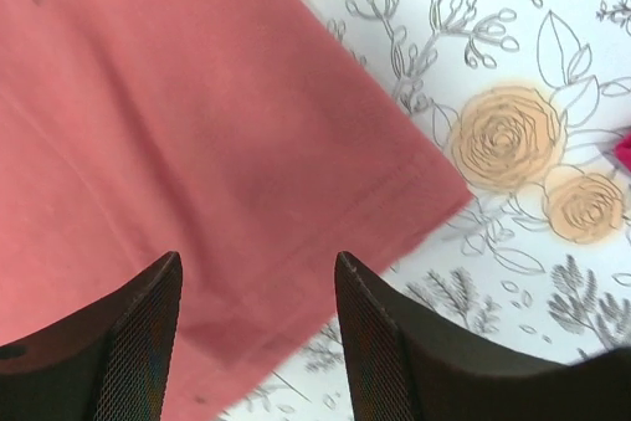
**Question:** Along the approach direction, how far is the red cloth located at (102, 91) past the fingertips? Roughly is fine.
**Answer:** 7 cm

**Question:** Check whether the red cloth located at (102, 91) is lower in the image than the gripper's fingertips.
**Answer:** no

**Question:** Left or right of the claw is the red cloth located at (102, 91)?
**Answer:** left

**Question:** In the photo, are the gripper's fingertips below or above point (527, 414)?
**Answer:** above

